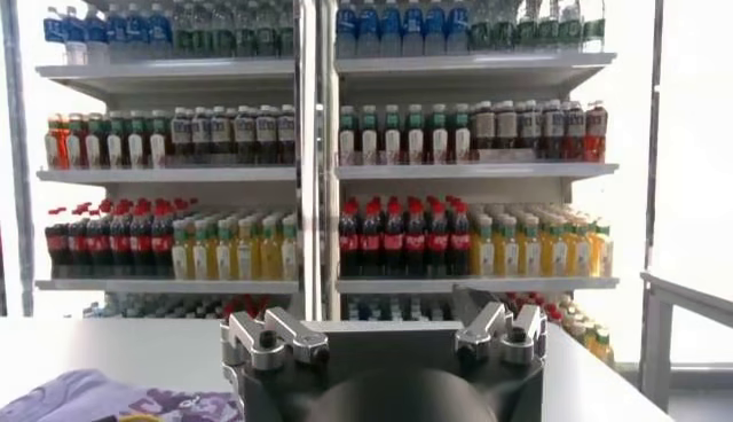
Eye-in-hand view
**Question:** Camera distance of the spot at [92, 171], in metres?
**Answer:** The spot at [92, 171] sits about 1.224 m away.

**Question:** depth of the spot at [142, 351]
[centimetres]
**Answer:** Depth: 56.2 cm.

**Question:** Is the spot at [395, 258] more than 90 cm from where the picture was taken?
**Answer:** yep

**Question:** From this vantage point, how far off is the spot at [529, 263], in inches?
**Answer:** It's roughly 46.2 in from the lens.

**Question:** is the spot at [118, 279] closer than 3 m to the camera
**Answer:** yep

